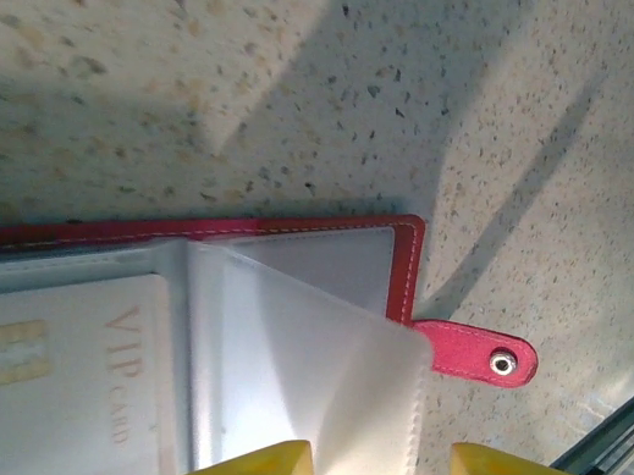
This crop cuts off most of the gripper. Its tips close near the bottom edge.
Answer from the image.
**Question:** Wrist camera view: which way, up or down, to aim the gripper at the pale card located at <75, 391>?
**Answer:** up

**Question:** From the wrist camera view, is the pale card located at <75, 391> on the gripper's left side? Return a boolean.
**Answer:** true

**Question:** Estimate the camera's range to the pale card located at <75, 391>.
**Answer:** 8.9 centimeters

